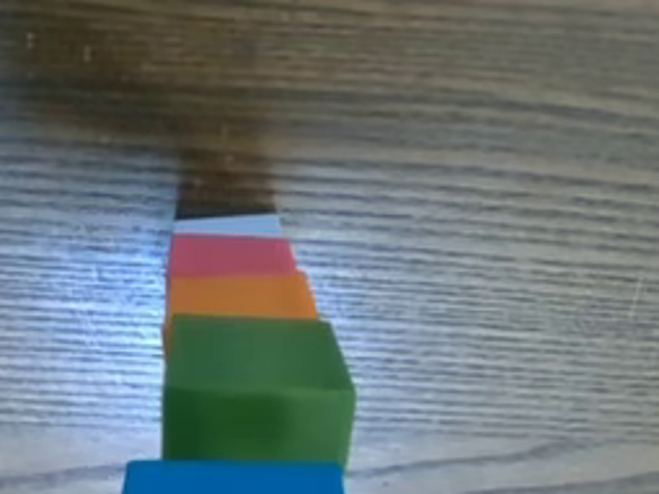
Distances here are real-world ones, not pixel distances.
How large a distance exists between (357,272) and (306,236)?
17 millimetres

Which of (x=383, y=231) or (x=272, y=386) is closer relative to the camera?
(x=272, y=386)

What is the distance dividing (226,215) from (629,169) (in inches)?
3.96

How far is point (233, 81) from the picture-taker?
0.662 ft

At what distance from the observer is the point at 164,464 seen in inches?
3.77

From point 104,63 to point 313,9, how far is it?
5.0 centimetres

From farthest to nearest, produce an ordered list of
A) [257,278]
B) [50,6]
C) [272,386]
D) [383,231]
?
[383,231]
[50,6]
[257,278]
[272,386]

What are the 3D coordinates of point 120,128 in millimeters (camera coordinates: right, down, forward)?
(-50, -28, 201)

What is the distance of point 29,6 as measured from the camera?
0.625ft

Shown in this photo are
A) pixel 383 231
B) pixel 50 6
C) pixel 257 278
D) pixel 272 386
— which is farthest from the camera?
pixel 383 231

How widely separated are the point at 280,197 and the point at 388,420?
69 millimetres

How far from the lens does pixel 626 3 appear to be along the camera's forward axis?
0.692 feet

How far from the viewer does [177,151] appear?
20.4 centimetres

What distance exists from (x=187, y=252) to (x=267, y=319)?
0.150 feet

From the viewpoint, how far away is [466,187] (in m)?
0.22

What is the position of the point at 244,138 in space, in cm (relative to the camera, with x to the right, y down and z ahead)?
(-2.1, -2.6, 20.6)

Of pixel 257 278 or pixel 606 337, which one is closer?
pixel 257 278

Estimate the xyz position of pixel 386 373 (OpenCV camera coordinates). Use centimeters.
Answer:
(1.5, 3.4, 22.8)

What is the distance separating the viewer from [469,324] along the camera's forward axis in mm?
228

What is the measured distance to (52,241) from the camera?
0.674ft

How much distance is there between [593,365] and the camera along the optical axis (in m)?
0.24

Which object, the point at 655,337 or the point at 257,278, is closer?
the point at 257,278

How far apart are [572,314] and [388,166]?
6.4 cm
